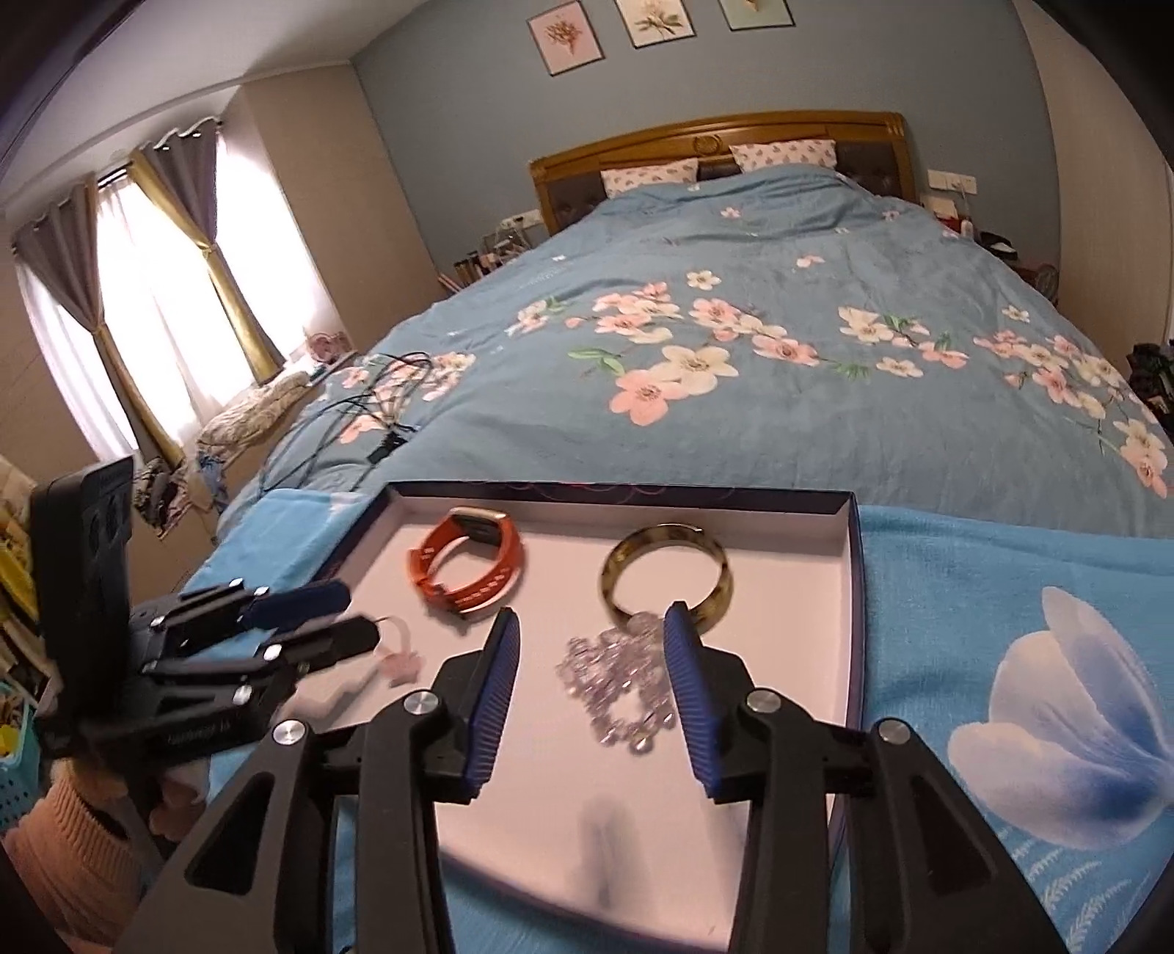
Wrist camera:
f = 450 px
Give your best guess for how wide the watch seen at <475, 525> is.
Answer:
approximately 65 millimeters
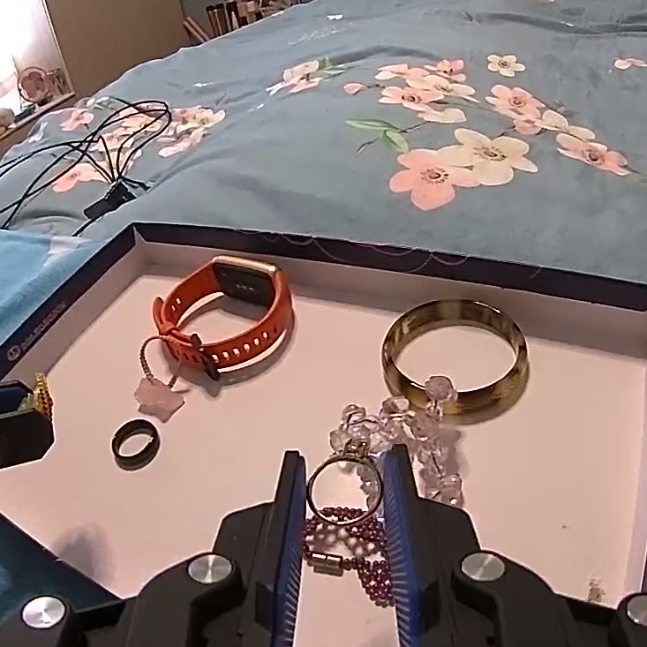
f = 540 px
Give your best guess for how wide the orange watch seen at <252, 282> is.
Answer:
approximately 64 millimeters
